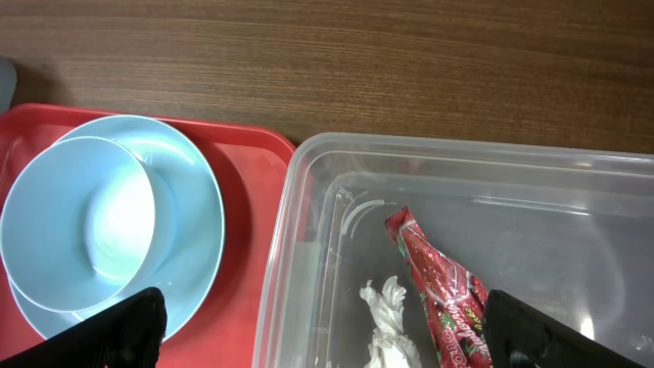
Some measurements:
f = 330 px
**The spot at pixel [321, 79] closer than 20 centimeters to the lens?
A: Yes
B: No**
B

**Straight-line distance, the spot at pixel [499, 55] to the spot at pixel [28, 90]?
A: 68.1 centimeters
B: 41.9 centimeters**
B

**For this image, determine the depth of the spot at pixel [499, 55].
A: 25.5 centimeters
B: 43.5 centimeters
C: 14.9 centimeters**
A

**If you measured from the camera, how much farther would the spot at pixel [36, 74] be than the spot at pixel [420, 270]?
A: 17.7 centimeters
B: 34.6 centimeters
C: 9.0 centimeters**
C

